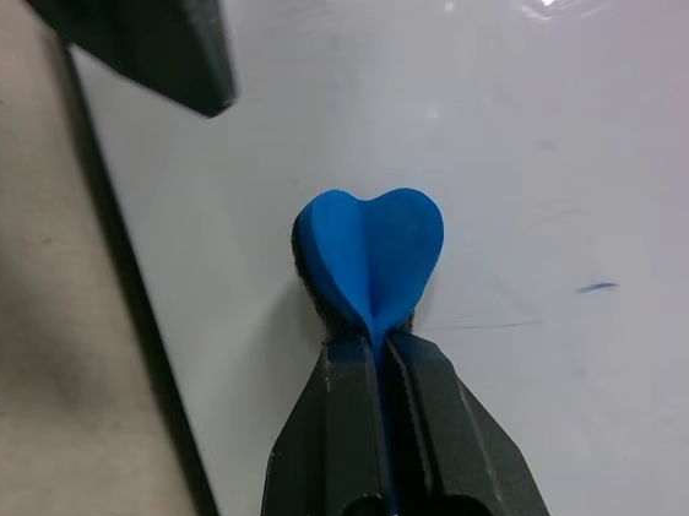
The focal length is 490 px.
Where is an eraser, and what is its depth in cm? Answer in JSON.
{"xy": [374, 245], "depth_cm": 10.8}
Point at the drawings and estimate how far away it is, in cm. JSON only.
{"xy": [597, 287], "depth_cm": 11.0}
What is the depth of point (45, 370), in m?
0.115
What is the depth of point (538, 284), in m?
0.113
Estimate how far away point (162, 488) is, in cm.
12.3
